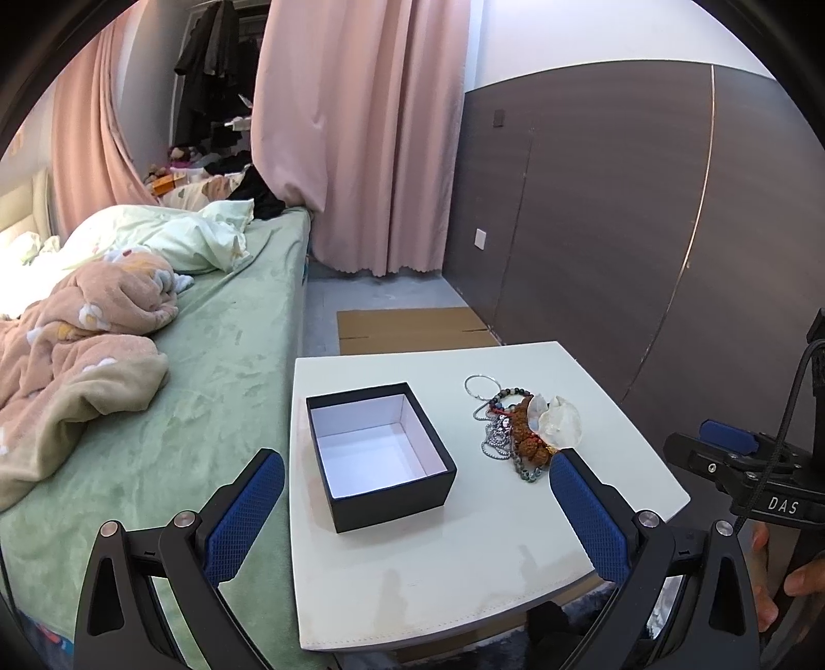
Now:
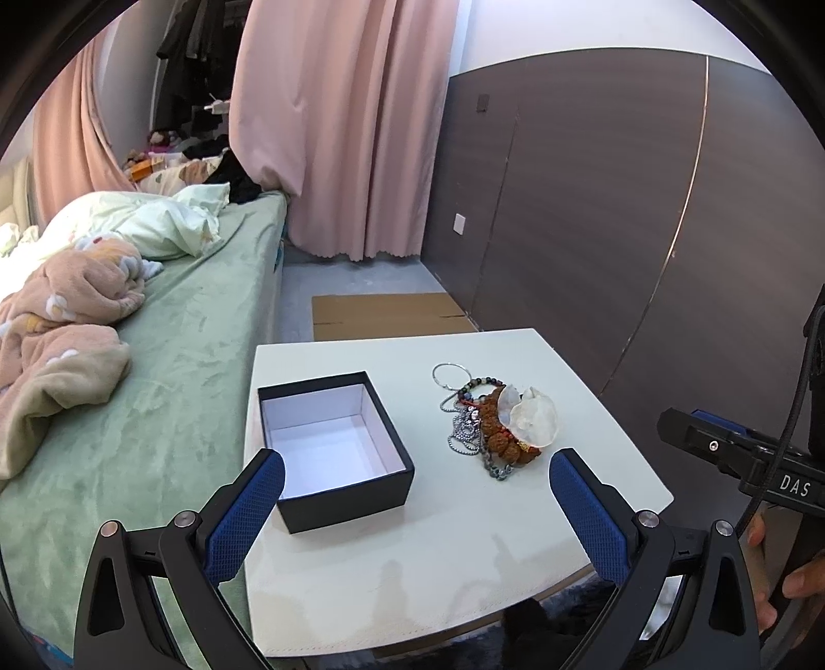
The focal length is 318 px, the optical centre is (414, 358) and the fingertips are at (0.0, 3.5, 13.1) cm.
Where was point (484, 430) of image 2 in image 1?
[515, 436]
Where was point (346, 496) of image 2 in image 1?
[389, 496]
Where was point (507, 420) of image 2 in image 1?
[536, 426]
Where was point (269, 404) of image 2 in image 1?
[317, 413]
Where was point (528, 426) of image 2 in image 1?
[555, 432]
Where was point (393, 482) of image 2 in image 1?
[434, 482]
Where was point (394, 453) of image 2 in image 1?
[435, 456]
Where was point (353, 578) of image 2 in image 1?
[394, 574]
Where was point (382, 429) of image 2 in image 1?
[424, 435]
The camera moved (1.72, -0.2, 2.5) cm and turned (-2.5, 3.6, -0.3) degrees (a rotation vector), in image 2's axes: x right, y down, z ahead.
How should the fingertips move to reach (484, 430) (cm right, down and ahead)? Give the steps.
Match in image 1: (515, 436)
Lens distortion: small
Without the rotation = (515, 436) rotated by (2.5, -3.6, 0.3) degrees = (492, 421)
Shift in y = 421 - 430 = -9 px, too small to triangulate
Depth ≈ 30.0 cm
Right of the camera ≈ 6.9 cm
Down from the camera ≈ 7.0 cm
Offset = (right, down, depth) - fingertips = (6.9, 7.0, 30.0) - (0.0, 3.5, 13.1) = (6.9, 3.5, 16.9) cm
Would the fingertips close on that exact spot? no
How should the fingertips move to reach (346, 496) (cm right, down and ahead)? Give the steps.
Match in image 1: (389, 496)
Lens distortion: too large to triangulate
Depth ≈ 20.3 cm
Right of the camera ≈ -4.8 cm
Down from the camera ≈ 9.6 cm
Offset = (right, down, depth) - fingertips = (-4.8, 9.6, 20.3) - (0.0, 3.5, 13.1) = (-4.8, 6.1, 7.2) cm
Would the fingertips close on that exact spot? no
